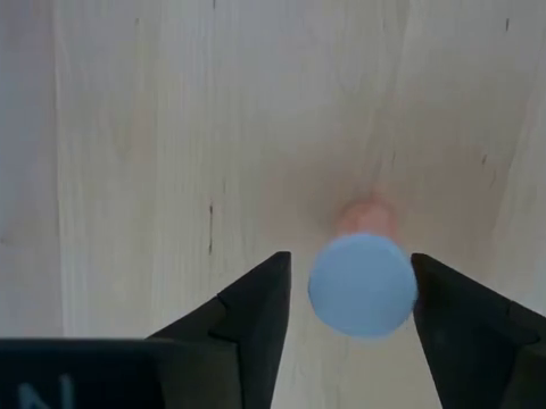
The white cap located at <363, 283> is approximately 0.026 m in width.
Relative to the camera, the white cap located at <363, 283> sits at a depth of 0.090 m.
